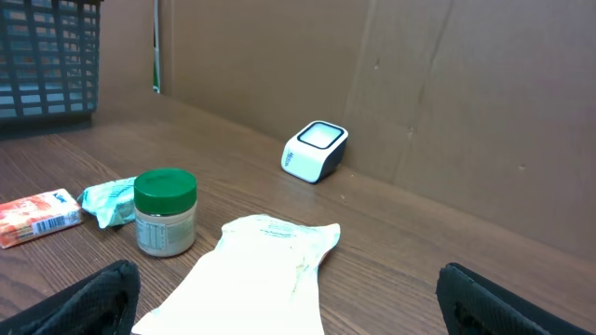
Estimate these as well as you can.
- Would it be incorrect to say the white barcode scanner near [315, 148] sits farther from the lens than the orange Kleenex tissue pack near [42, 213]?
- No
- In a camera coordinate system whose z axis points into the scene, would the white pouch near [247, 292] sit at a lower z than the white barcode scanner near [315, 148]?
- Yes
